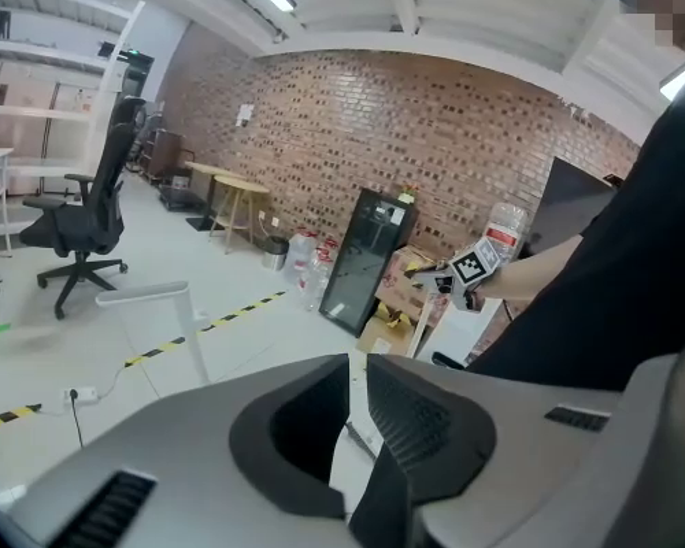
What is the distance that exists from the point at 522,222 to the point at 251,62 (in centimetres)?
392.4

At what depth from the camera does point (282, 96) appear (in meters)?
1.92

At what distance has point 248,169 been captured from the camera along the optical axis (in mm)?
2332

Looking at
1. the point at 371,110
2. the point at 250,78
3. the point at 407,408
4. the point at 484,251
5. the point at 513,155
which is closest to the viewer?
the point at 407,408

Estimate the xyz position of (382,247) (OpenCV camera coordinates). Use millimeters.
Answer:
(263, -172, 1319)

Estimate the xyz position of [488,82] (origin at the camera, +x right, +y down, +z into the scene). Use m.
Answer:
(1.162, -1.513, 0.990)

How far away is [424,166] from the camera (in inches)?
55.67

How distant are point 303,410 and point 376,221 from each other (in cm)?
131.7

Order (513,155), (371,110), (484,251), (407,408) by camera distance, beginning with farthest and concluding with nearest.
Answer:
1. (371,110)
2. (513,155)
3. (484,251)
4. (407,408)

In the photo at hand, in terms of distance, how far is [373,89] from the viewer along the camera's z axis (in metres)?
1.46

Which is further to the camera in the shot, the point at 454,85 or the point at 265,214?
the point at 265,214

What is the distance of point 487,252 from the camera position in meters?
0.35

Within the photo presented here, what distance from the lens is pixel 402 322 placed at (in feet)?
4.31

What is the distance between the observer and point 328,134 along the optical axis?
1769 mm

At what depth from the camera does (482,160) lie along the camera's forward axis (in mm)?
1191

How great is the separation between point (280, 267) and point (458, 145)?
6.675ft

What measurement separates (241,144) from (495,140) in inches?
114.47

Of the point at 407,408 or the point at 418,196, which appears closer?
the point at 407,408

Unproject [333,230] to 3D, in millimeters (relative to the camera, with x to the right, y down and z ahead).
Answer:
(-89, -412, 1948)

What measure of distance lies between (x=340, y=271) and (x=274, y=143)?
1.78m

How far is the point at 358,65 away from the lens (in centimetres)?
144.9

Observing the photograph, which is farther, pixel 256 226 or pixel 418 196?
pixel 256 226

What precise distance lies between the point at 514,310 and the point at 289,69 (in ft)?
11.49
